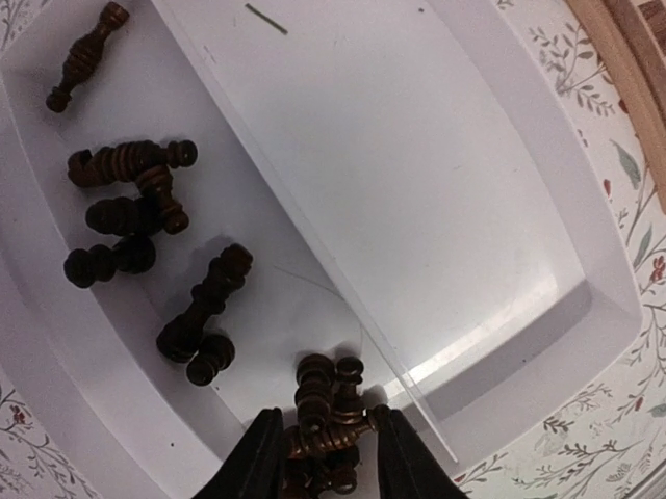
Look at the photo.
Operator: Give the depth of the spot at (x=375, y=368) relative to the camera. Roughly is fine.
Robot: 15 cm from the camera.
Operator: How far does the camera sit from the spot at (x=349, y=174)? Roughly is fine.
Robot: Its depth is about 14 cm.
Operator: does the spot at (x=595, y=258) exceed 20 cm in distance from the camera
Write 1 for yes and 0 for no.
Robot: 0
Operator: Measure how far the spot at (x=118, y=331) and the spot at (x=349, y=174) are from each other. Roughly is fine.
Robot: It's about 11 cm.
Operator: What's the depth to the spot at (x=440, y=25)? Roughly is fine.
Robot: The camera is 13 cm from the spot at (x=440, y=25).
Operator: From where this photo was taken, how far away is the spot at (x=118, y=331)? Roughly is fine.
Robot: Approximately 12 cm.
